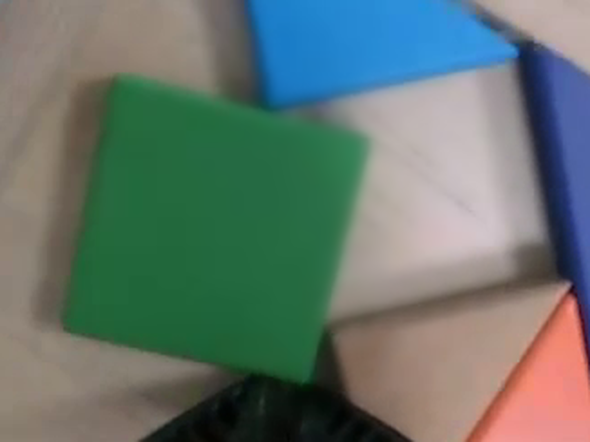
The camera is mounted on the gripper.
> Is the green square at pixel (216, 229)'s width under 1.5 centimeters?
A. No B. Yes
A
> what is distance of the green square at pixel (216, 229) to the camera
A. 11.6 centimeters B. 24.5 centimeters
A
